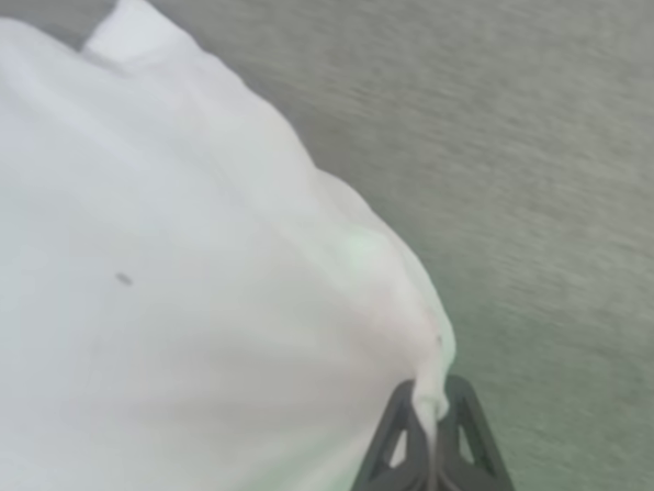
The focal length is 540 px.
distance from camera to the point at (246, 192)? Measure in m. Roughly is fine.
0.12
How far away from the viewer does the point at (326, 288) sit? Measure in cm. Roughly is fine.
12
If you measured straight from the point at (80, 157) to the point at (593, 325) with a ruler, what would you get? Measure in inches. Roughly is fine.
5
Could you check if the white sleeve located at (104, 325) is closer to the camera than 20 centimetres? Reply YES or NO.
YES
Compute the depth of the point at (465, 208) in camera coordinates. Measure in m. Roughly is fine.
0.13
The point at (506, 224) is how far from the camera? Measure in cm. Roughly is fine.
13
